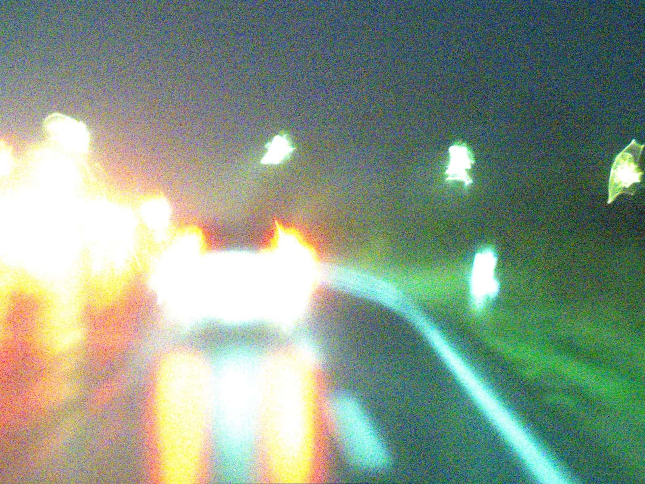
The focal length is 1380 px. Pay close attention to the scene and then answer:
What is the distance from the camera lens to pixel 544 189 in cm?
3508

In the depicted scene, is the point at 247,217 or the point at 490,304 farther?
the point at 490,304

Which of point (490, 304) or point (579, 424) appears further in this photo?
point (490, 304)

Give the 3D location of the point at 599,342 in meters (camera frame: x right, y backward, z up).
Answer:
(3.50, -17.50, -1.27)

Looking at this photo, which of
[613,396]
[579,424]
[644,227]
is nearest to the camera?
[579,424]

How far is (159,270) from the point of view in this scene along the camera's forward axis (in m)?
15.8

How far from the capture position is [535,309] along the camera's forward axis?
22.8 meters

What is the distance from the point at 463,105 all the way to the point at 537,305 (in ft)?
61.7

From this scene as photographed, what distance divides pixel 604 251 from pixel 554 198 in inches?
248

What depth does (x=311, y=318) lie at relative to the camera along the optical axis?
1578 cm

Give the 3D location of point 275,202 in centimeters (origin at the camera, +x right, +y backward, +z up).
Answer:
(-54, -1579, 45)

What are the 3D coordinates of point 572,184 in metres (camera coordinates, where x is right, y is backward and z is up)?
(6.33, -35.02, 1.44)

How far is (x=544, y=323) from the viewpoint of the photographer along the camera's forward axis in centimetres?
2073

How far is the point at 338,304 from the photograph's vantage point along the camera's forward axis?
51.7 feet

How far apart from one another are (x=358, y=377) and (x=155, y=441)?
3.33 m

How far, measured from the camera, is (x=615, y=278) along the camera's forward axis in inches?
1075

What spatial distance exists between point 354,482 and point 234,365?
810cm

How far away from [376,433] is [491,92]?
34252mm

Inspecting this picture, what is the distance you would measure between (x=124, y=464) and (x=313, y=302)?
24.6 ft

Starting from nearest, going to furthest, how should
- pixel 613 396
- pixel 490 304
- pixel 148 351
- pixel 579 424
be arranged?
pixel 579 424 < pixel 613 396 < pixel 148 351 < pixel 490 304

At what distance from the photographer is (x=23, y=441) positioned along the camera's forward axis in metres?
9.20

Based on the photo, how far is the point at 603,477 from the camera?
26.4 feet
